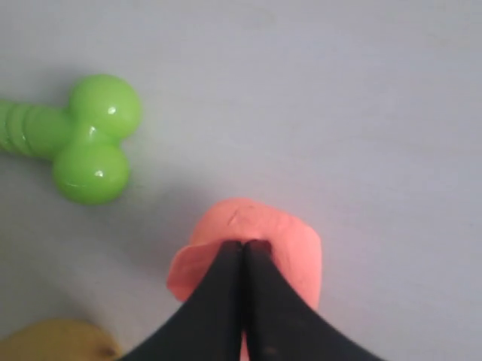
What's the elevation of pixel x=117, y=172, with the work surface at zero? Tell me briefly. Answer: Relative to the work surface, the height of pixel x=117, y=172 is 1.7 cm.
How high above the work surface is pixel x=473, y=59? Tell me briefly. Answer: Measured up from the work surface, pixel x=473, y=59 is at 0.0 cm.
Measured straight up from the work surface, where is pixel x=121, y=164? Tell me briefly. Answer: Pixel x=121, y=164 is 1.5 cm above the work surface.
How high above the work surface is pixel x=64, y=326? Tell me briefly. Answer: Pixel x=64, y=326 is 3.3 cm above the work surface.
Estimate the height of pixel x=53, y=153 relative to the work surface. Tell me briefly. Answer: Pixel x=53, y=153 is 2.3 cm above the work surface.
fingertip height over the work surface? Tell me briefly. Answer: To bring its tips level with the work surface, the hand must descend 4.0 cm.
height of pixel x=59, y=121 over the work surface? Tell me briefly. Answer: Pixel x=59, y=121 is 2.5 cm above the work surface.
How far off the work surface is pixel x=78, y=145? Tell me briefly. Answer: Measured up from the work surface, pixel x=78, y=145 is at 2.6 cm.
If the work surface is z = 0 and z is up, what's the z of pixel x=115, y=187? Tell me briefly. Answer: Pixel x=115, y=187 is 1.6 cm above the work surface.
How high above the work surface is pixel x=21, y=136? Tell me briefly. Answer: Measured up from the work surface, pixel x=21, y=136 is at 2.4 cm.
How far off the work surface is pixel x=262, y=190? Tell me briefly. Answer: Relative to the work surface, the height of pixel x=262, y=190 is 0.0 cm.
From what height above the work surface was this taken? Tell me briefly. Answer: The lens's height over the work surface is 16.0 cm.
